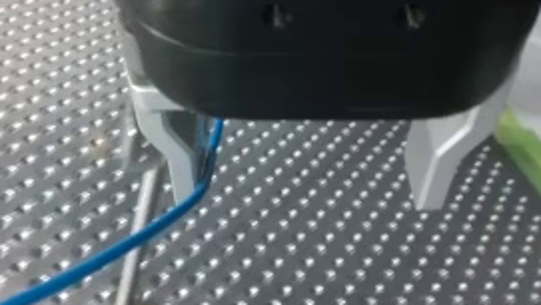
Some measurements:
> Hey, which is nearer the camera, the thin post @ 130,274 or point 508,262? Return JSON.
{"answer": "thin post @ 130,274"}
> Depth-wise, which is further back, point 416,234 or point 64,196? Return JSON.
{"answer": "point 416,234"}
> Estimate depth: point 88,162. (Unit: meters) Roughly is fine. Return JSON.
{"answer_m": 0.37}
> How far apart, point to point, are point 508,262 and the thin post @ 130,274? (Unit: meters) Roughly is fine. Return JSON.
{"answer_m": 0.26}
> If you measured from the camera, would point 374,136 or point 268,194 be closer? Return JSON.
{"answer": "point 268,194"}
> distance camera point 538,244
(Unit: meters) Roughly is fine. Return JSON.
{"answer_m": 0.44}
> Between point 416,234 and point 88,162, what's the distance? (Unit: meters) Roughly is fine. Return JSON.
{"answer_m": 0.22}
